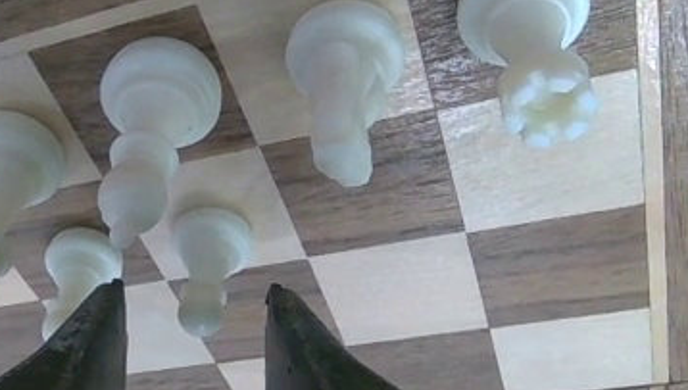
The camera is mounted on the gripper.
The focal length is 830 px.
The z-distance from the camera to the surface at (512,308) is eighteen centimetres.
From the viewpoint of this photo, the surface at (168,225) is sixteen centimetres away.
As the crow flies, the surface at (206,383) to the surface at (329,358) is ten centimetres.
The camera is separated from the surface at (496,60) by thirteen centimetres.
